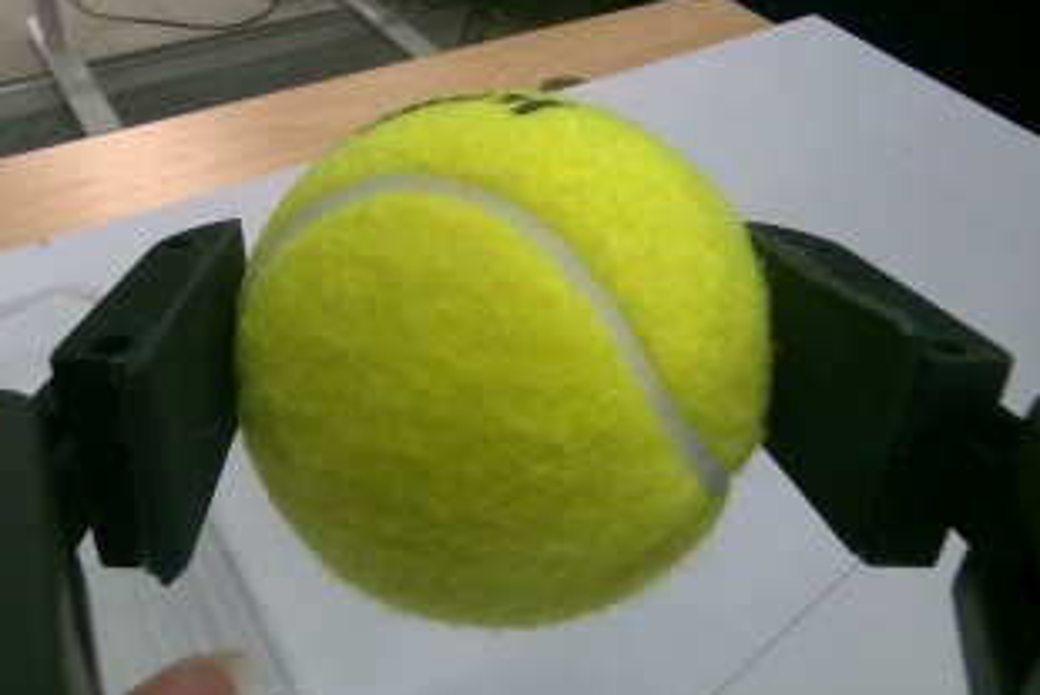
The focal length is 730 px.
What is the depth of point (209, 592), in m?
0.229
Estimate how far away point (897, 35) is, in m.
1.128
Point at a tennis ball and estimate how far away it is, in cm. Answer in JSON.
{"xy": [504, 330], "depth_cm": 7.7}
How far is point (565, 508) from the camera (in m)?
0.081
